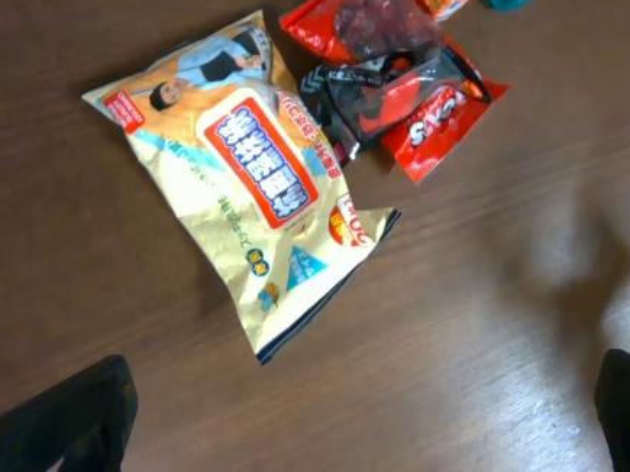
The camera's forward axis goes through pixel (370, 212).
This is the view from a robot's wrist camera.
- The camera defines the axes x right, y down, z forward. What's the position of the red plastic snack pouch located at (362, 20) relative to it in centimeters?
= (-0.5, -14.2, 34.8)
